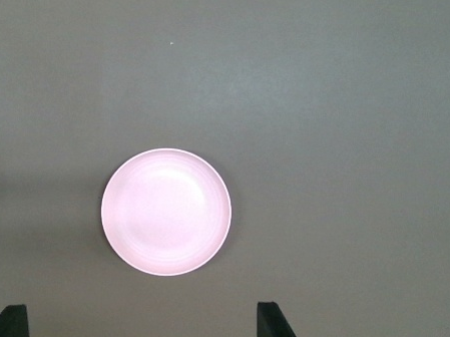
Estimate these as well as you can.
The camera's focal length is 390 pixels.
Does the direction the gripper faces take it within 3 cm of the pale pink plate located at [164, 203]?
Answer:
no
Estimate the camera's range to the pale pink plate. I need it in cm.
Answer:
60.4
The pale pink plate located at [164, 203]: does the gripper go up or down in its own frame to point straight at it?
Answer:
down
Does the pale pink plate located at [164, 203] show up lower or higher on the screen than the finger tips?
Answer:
higher
